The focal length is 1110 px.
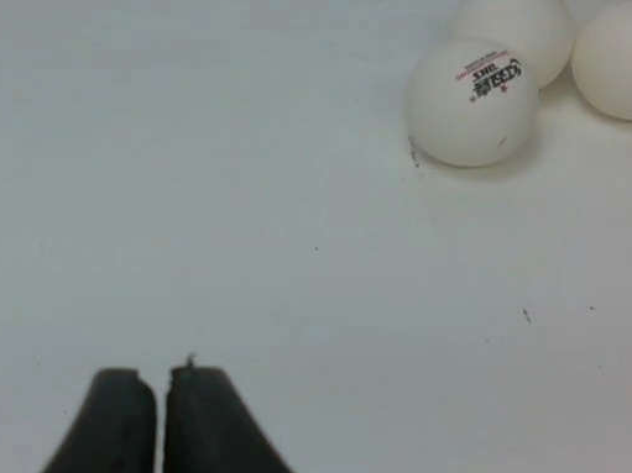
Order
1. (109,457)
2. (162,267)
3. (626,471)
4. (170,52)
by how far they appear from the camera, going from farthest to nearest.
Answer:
1. (170,52)
2. (162,267)
3. (626,471)
4. (109,457)

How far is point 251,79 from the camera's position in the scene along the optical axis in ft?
1.27

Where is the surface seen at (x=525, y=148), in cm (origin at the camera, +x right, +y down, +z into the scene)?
(6.6, -2.9, 37.4)

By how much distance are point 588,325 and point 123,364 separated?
0.13 meters

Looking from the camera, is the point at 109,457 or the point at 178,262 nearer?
the point at 109,457

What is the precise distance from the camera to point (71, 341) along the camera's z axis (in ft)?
0.97

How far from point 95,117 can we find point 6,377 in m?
0.11

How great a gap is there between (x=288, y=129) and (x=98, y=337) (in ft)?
0.35

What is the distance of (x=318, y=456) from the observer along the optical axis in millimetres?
281

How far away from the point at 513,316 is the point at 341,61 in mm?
125

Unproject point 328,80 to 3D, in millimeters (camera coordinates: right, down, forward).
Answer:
(4, -54, 392)

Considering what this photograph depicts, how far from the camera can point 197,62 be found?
0.39 meters

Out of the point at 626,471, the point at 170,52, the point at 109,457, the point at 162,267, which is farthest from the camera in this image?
the point at 170,52

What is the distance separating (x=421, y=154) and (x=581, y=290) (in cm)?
6.8

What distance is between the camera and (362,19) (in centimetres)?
42.2

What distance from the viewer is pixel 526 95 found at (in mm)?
347

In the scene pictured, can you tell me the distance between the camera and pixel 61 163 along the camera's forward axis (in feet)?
1.14

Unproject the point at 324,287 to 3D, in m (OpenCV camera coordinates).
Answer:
(0.002, 0.014, 0.322)

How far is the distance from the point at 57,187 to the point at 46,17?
96 mm

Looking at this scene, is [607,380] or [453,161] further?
[453,161]

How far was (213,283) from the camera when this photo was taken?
318 mm

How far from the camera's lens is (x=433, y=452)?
286mm

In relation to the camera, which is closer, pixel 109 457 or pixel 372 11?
pixel 109 457
